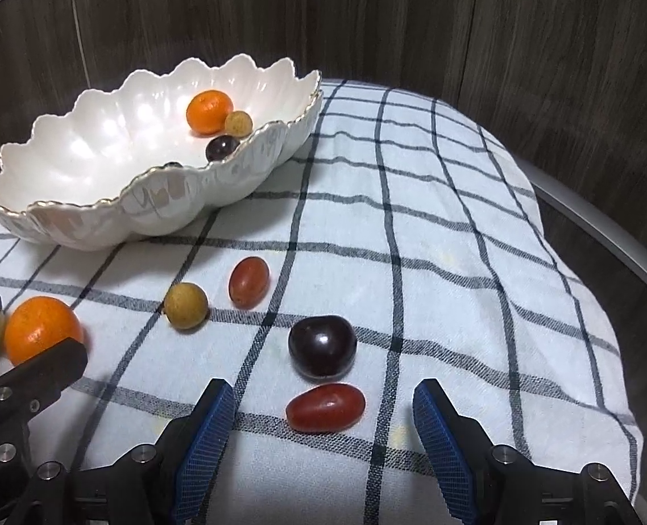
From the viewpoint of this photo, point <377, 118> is thirty-five centimetres away.
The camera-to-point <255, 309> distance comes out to seventeen centimetres.
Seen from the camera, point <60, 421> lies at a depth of twelve centimetres.
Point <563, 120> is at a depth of thirty-three centimetres.
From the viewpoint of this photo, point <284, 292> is eighteen centimetres away.
